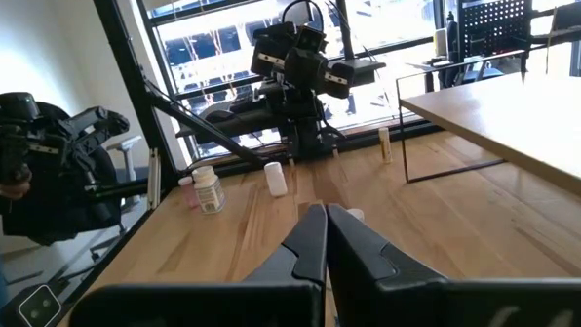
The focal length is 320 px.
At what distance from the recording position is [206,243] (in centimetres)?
50.3

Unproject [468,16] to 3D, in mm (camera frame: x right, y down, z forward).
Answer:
(1224, -1014, 2115)

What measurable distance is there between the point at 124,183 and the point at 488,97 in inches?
32.28

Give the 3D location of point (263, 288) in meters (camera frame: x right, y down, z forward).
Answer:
(-0.003, 0.014, 0.035)

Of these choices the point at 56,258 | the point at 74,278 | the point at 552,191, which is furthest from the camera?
the point at 56,258

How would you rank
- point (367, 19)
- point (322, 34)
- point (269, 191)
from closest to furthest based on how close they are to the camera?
point (322, 34) → point (269, 191) → point (367, 19)

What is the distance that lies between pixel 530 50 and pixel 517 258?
2.586m

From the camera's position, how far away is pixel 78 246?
244.3cm

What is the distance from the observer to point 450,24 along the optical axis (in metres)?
2.282

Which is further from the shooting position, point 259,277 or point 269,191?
point 269,191

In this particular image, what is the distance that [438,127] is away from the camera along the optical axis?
2.396 feet

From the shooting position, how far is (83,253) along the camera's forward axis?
2402mm

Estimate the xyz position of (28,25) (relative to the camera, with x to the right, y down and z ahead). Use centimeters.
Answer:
(-183.8, -96.5, 224.2)

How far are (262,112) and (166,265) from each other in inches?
27.06

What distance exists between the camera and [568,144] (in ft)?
0.747

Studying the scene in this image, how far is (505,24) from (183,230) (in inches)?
97.66

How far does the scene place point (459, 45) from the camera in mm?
2195

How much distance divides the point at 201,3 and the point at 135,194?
277.8 cm

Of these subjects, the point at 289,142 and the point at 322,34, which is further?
the point at 289,142

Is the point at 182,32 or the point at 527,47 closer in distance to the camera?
the point at 527,47

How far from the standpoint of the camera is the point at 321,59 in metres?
0.541

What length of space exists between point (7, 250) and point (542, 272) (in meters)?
2.994

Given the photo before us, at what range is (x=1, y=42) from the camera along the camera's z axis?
2.055m
